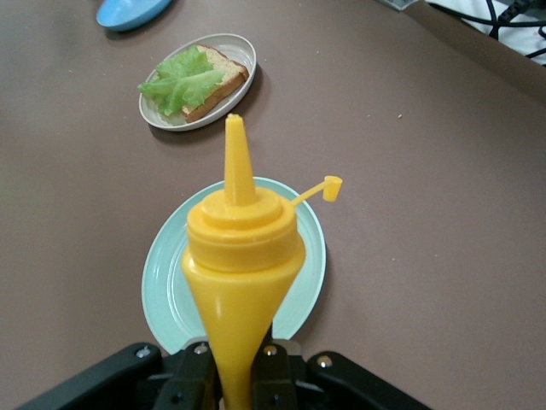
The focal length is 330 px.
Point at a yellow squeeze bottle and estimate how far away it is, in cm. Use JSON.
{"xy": [243, 256], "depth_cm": 9.3}
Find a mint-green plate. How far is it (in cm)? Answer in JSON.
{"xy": [171, 312], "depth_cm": 33.7}
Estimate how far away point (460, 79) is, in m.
0.380
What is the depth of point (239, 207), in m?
0.099
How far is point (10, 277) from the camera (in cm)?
45.8
